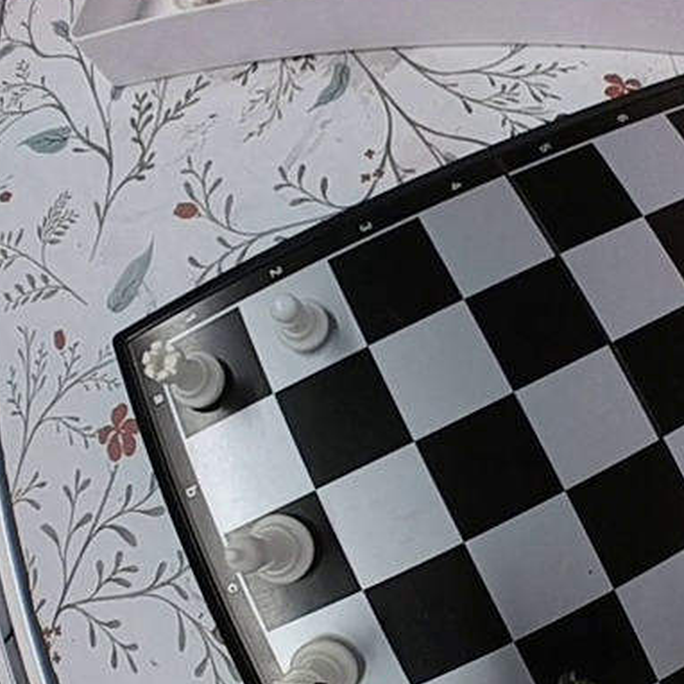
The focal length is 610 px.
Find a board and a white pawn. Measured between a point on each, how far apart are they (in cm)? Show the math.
Board: pixel (641, 421), depth: about 16.9 cm
White pawn: pixel (305, 321), depth: about 16.9 cm
Offset across the image: about 10.0 cm
Depth offset = 16.9 - 16.9 = 0.0 cm
Distance = sqrt(offset across the image^2 + depth offset^2) = sqrt(10.0^2 + 0.0^2) = 10.0 cm
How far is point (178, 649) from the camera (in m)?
0.181
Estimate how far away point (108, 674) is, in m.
0.180
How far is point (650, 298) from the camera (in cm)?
17.6
